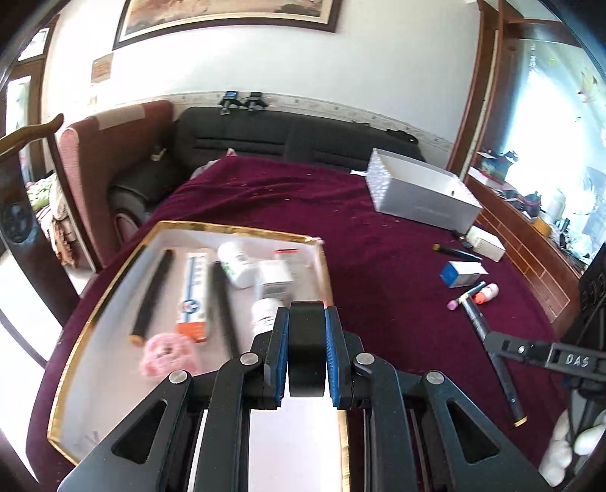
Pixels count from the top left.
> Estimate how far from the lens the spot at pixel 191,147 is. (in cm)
129 cm
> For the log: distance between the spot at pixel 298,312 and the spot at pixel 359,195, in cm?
51 cm
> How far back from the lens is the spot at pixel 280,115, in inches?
52 in
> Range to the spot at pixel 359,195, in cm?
56 cm
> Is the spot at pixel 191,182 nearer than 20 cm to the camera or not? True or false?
False
